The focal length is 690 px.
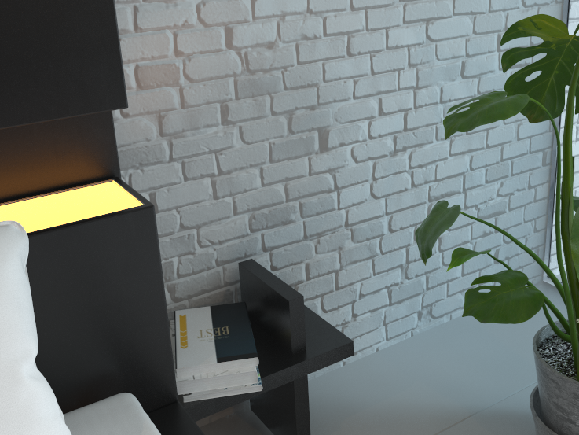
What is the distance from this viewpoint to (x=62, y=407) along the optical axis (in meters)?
1.33

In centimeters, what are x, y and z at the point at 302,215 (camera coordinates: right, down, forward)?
(4, -1, 188)

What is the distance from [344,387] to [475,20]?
1134 millimetres

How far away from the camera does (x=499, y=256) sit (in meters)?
2.38

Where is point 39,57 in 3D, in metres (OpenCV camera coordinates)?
(-0.44, -0.28, 1.22)

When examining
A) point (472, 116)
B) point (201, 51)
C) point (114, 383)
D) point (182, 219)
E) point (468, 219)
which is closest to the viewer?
point (472, 116)

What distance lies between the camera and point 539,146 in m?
2.32

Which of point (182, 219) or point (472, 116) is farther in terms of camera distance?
point (182, 219)

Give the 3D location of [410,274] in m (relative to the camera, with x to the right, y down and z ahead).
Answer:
(0.38, 0.18, 2.17)

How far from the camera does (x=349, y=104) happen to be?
6.07ft

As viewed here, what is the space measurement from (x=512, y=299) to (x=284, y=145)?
670 mm

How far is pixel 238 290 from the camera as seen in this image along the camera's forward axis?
1840mm

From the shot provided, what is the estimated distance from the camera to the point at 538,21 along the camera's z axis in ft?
5.08

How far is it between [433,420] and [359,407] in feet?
0.66

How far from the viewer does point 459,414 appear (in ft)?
6.22

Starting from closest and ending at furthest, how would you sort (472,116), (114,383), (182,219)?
(472,116) → (114,383) → (182,219)

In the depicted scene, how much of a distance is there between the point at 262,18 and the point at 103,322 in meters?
0.79

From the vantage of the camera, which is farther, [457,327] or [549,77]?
[457,327]

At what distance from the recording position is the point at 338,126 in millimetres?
1852

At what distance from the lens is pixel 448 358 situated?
214cm

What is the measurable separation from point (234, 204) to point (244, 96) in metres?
0.27

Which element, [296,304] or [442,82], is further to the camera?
[442,82]

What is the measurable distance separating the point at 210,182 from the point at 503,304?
29.4 inches
